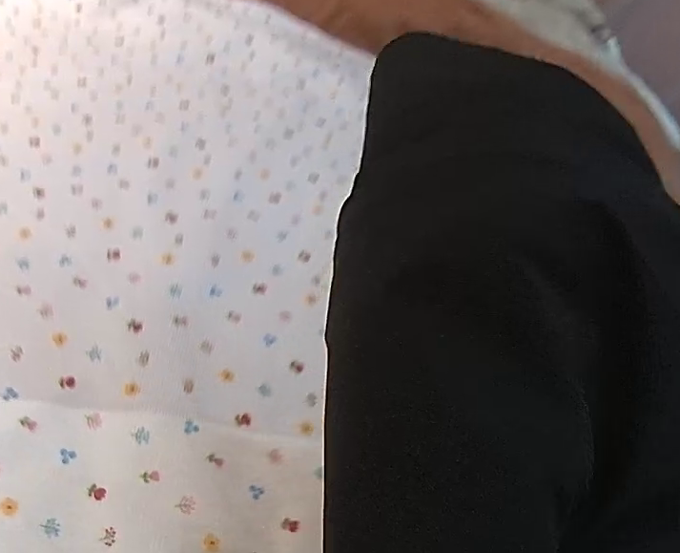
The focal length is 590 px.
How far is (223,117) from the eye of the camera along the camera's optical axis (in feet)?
1.368

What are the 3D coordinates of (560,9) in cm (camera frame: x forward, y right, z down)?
(92.9, 36.3, -50.5)

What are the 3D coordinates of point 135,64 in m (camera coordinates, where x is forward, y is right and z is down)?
(0.430, -0.162, -0.177)

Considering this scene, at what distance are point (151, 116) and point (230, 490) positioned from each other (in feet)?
0.897

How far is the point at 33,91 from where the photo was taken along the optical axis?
36.5cm

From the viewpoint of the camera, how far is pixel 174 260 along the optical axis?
30.2cm

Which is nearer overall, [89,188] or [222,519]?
[222,519]

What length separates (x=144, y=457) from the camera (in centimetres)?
21.8

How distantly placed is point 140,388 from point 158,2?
406 mm

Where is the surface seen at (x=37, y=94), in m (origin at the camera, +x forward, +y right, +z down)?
(0.364, -0.212, -0.141)

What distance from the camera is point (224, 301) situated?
29.5 cm

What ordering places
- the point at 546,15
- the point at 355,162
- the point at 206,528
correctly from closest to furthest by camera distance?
1. the point at 206,528
2. the point at 355,162
3. the point at 546,15

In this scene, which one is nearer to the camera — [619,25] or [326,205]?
[326,205]

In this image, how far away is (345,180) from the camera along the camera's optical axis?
16.54 inches

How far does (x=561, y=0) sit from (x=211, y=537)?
106.5 centimetres

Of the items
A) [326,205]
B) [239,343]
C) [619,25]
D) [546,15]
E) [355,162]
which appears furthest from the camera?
[619,25]

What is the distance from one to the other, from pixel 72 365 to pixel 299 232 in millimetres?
165

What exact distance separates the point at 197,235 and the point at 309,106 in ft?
0.652

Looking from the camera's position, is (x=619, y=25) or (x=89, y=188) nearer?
(x=89, y=188)

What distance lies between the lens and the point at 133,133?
368 mm

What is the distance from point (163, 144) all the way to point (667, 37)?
1.431 metres

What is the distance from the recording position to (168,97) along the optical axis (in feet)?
1.347

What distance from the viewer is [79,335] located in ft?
0.811
